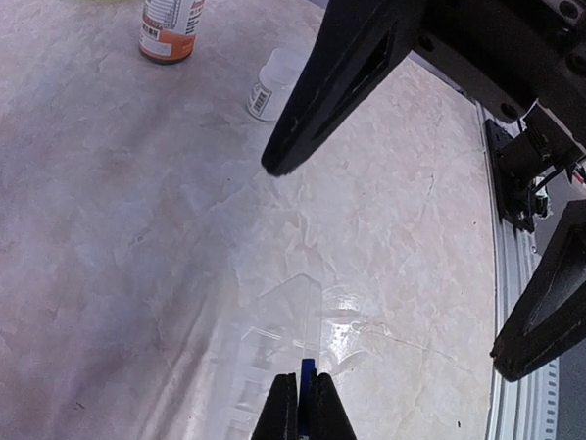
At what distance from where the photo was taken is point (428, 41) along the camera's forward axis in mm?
108

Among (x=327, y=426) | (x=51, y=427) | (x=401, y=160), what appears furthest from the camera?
(x=401, y=160)

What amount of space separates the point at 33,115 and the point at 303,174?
0.226 m

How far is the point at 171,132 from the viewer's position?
0.821 feet

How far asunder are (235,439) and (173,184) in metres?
0.170

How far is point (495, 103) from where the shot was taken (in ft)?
0.357

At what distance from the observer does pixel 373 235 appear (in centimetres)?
27.8

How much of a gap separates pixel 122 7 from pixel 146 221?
26.8cm

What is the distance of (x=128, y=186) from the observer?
0.217 metres

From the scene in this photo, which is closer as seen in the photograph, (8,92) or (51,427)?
(51,427)

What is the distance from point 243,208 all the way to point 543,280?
195 millimetres

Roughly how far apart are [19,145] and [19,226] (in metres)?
0.067

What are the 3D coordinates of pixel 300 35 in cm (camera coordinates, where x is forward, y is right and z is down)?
(38.7, 0.9, -22.7)

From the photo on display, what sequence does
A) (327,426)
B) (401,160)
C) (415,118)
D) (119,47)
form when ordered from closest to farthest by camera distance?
1. (327,426)
2. (119,47)
3. (401,160)
4. (415,118)

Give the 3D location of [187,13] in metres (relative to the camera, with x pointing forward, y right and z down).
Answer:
(0.240, -0.087, -0.169)

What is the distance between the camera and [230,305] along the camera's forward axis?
208 millimetres

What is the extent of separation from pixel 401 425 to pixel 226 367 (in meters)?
0.131

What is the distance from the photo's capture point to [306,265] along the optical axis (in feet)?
0.793

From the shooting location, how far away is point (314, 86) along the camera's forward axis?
82 millimetres

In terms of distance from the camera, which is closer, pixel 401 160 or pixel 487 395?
pixel 487 395

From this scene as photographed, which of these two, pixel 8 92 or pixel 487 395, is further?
pixel 487 395

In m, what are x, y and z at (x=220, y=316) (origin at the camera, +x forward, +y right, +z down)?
(0.203, -0.044, 0.058)

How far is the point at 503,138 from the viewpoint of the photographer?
18.24 inches
